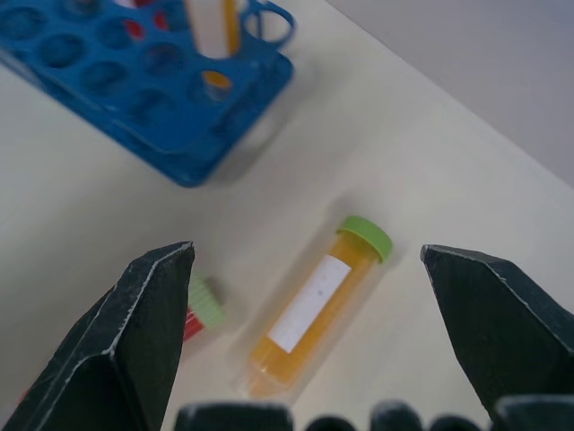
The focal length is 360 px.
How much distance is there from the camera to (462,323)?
8.3 cm

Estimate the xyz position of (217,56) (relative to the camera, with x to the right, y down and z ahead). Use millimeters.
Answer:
(-40, -97, 216)

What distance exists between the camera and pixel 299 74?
0.906ft

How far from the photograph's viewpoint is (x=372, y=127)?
0.267m

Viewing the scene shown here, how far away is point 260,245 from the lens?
0.758ft

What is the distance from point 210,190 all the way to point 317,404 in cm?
14.8

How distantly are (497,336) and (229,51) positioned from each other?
20.5cm

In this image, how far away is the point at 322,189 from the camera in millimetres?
248

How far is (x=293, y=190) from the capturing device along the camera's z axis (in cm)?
24.6

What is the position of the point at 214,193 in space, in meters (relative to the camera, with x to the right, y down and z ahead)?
(-0.046, -0.015, 0.240)

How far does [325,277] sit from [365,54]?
192 millimetres

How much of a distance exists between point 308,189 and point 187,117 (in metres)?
0.093

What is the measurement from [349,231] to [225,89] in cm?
11.5

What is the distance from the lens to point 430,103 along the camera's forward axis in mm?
279

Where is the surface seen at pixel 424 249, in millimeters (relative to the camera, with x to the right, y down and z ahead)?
(41, 10, 103)

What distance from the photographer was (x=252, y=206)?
0.239m

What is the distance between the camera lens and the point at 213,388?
0.201m

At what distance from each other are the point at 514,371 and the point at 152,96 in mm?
214
